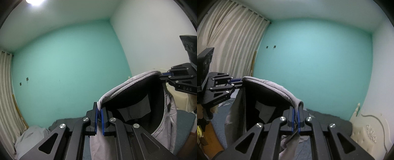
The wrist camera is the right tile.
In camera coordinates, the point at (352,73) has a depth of 1.02 m.
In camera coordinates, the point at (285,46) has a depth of 1.50 m.
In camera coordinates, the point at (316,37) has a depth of 1.23 m.
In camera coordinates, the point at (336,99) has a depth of 1.18 m.
